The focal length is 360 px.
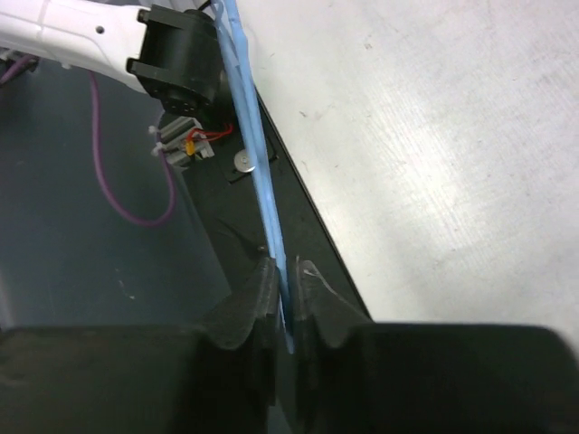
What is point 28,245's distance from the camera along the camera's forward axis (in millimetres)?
532

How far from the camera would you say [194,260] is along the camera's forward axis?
0.45 metres

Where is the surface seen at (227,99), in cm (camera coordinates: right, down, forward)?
(-6.7, -13.1, 39.9)

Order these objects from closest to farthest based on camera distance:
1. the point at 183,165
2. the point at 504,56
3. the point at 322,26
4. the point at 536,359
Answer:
the point at 536,359 < the point at 504,56 < the point at 322,26 < the point at 183,165

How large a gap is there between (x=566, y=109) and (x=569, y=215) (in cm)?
10.4

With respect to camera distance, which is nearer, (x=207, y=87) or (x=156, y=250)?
(x=207, y=87)

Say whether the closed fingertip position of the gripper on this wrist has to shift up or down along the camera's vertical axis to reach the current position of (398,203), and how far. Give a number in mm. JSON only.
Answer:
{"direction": "up", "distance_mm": 32}

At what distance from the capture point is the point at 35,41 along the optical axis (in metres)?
0.31

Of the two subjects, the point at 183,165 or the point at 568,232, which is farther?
the point at 183,165

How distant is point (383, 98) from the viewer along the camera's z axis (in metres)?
0.40

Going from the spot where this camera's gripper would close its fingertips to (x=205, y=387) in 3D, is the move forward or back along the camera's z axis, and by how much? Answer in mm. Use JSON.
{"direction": "back", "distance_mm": 115}

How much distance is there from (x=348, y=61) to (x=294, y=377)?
36.7 cm

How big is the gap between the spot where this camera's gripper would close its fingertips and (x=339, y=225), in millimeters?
258

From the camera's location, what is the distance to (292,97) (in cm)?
43.0

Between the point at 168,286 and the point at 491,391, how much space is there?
0.46 metres

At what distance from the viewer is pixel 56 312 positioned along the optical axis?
1.656 ft

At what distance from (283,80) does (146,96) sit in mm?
200

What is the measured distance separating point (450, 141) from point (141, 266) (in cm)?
40.5

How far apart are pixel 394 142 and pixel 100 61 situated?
0.30 meters

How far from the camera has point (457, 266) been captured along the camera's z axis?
36.1 centimetres

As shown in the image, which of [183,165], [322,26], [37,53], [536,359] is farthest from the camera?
[183,165]

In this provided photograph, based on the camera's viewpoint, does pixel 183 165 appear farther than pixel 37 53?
Yes

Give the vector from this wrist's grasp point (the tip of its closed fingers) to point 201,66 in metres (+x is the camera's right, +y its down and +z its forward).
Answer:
(-0.076, -0.155, 0.174)

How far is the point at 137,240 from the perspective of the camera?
475mm

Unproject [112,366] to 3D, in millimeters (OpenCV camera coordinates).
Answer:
(-16, 13, 31)

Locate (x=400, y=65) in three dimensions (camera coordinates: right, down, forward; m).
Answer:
(0.126, -0.168, 0.396)

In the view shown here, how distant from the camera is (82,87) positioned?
528 mm
